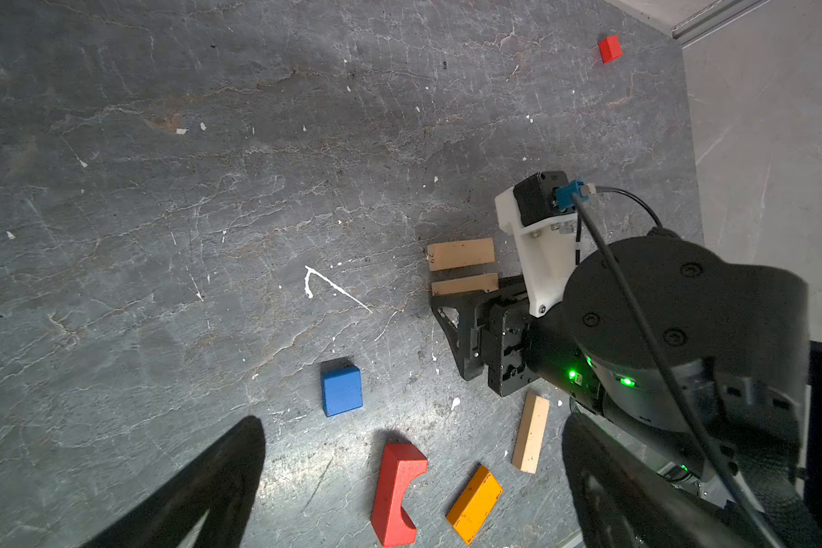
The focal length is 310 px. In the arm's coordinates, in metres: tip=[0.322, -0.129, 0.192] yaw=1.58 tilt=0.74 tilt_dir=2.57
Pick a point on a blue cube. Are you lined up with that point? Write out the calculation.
Blue cube: at (343, 389)
Going straight down, the gripper lands at: (313, 351)
Offset right in the picture ≈ 0.023 m
Offset up in the picture ≈ -0.028 m
Picture right, in the arm's axes = (cos(yaw), sin(yaw)) = (cos(1.58), sin(1.58)) = (-0.009, 1.000)
Picture up, in the arm's axes = (-sin(yaw), cos(yaw)) = (-1.000, -0.009)
Move = offset right × picture right + offset up × picture up = 0.023 × (-0.009, 1.000) + (-0.028) × (-1.000, -0.009) = (0.028, 0.023) m
New position = tip + move = (0.322, -0.129) + (0.028, 0.023) = (0.350, -0.106) m
Length of the move = √(0.028² + 0.023²) = 0.036 m
Lined up (within 0.02 m)? 0.036 ≥ 0.02, so no
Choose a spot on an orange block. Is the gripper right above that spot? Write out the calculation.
Orange block: at (468, 514)
Going straight down, the gripper lands at: (313, 351)
Offset right in the picture ≈ 0.151 m
Offset up in the picture ≈ -0.155 m
Picture right, in the arm's axes = (cos(yaw), sin(yaw)) = (cos(1.58), sin(1.58)) = (-0.009, 1.000)
Picture up, in the arm's axes = (-sin(yaw), cos(yaw)) = (-1.000, -0.009)
Move = offset right × picture right + offset up × picture up = 0.151 × (-0.009, 1.000) + (-0.155) × (-1.000, -0.009) = (0.154, 0.152) m
New position = tip + move = (0.322, -0.129) + (0.154, 0.152) = (0.476, 0.023) m
Length of the move = √(0.154² + 0.152²) = 0.216 m
Lined up (within 0.02 m)? 0.216 ≥ 0.02, so no
